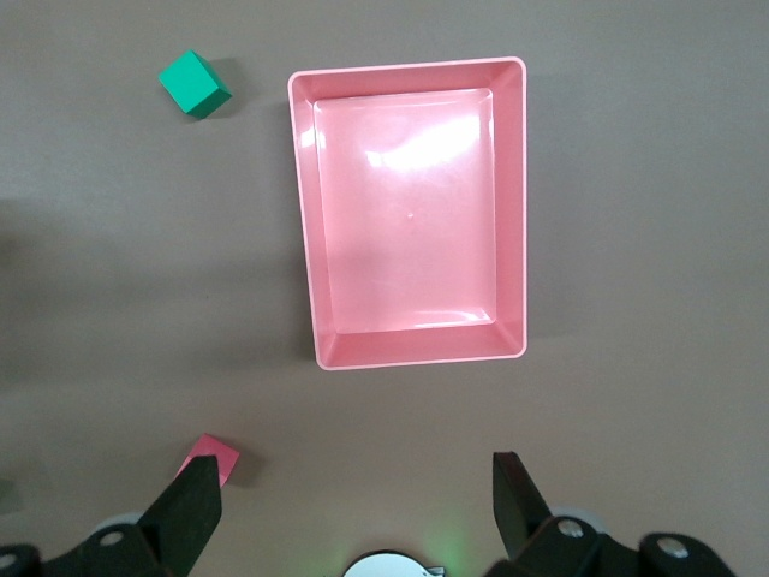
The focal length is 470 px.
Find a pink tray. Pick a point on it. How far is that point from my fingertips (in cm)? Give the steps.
Where the fingertips would meet: pixel (356, 459), depth ~ 16.4 cm
Pink tray: pixel (412, 149), depth ~ 57.3 cm
Forward = object depth - fingertip depth = 57.3 - 16.4 = 40.9 cm
Right of the fingertips ~ 4.2 cm
Down from the fingertips ~ -23.3 cm
Straight-line distance = sqrt(forward**2 + right**2 + down**2) = sqrt(40.9**2 + 4.2**2 + (-23.3)**2) = 47.3 cm
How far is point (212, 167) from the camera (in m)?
0.575
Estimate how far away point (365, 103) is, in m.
0.559
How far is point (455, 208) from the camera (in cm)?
59.0
